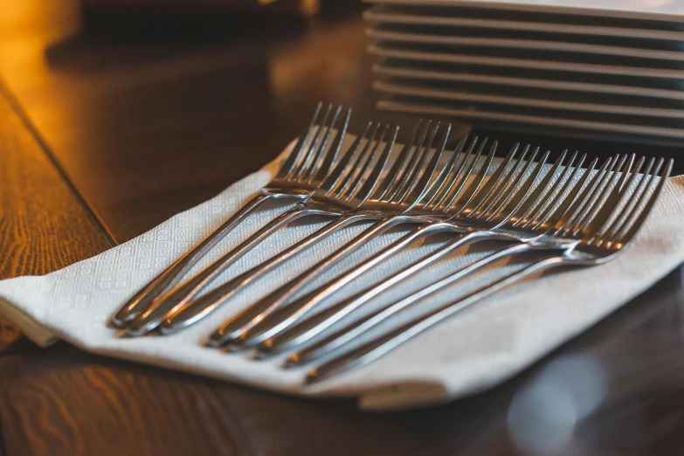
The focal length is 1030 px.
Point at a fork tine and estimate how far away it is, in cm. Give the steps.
Location: (644, 204)
Edges: (614, 247), (672, 159)
Size in the image = √((672 - 614)² + (247 - 159)²) = 105 px
Real size ≈ 4.4 cm
Distance = focal length × real size / size in the image = 1030 × 4.4 / 105 = 43.2 cm
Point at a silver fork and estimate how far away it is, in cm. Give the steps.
Location: (556, 249)
Edges: (307, 380), (671, 170)
Size in the image = √((671 - 307)² + (380 - 170)²) = 420 px
Real size ≈ 17.4 cm
Distance = focal length × real size / size in the image = 1030 × 17.4 / 420 = 42.7 cm
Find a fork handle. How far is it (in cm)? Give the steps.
Location: (424, 324)
Edges: (307, 382), (561, 256)
Size in the image = √((561 - 307)² + (382 - 256)²) = 284 px
Real size ≈ 10.4 cm
Distance = focal length × real size / size in the image = 1030 × 10.4 / 284 = 37.7 cm
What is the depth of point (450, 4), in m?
0.569
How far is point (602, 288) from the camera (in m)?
0.403
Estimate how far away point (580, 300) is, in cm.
39.8
